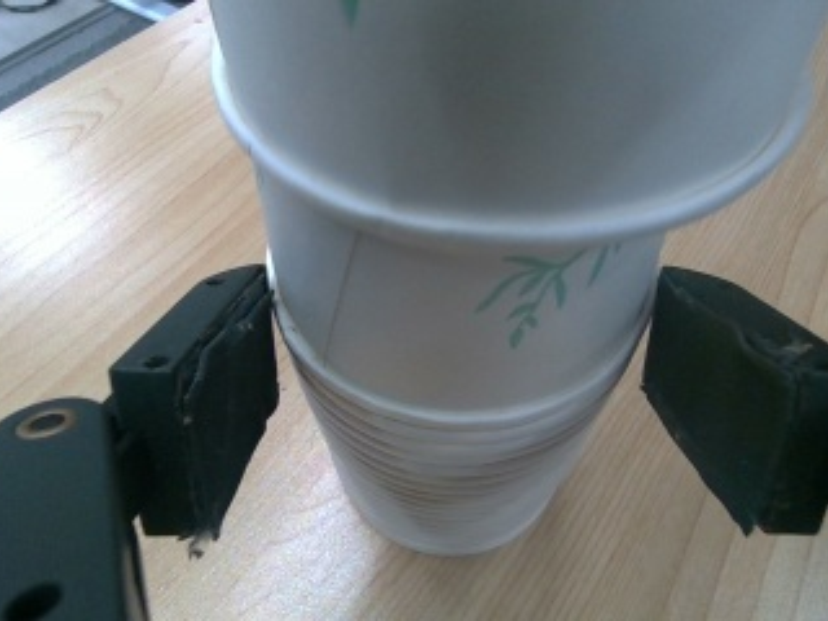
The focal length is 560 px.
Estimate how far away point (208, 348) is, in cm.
7.7
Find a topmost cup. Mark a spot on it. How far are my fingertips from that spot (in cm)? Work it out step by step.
Where the fingertips would meet: pixel (477, 320), depth ~ 11.2 cm
Topmost cup: pixel (523, 109), depth ~ 4.5 cm
Ahead = object depth - fingertip depth = 4.5 - 11.2 = -6.7 cm
Right of the fingertips ~ -0.2 cm
Down from the fingertips ~ -1.8 cm
Total distance = sqrt(ahead**2 + right**2 + down**2) = sqrt((-6.7)**2 + (-0.2)**2 + (-1.8)**2) = 6.9 cm
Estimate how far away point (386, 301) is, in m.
0.066
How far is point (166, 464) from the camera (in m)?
0.073
